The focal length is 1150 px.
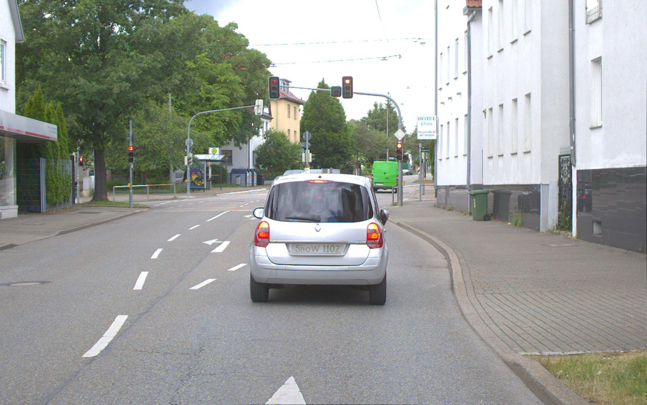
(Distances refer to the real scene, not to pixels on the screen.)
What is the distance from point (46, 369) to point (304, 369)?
6.76 ft

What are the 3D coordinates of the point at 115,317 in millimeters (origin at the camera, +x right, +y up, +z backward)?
(-2264, -1294, -12697)

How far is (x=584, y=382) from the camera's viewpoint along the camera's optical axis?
8.22m

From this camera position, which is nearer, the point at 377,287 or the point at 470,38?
the point at 377,287

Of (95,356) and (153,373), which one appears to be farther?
(95,356)

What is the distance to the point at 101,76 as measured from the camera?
5606cm

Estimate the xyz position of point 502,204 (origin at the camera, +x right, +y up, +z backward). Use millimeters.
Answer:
(5502, -172, -34983)

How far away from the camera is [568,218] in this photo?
27.2 meters

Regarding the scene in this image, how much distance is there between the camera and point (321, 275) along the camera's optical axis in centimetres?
1311

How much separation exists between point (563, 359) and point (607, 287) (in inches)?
239

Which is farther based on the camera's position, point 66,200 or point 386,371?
point 66,200

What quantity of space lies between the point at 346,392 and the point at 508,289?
7.53 m

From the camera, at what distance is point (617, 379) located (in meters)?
8.22

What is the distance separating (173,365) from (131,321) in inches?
120

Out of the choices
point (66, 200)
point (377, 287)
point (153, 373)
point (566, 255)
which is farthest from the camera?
point (66, 200)

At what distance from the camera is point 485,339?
11.2m

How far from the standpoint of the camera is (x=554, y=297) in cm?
1479

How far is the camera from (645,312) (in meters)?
12.9

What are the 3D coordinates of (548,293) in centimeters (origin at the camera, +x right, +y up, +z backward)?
(296, -123, -1504)

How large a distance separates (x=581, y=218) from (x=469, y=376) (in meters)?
18.1

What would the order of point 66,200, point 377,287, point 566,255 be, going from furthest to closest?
1. point 66,200
2. point 566,255
3. point 377,287

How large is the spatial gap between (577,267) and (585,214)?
22.7 ft

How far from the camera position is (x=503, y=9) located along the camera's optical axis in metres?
35.3
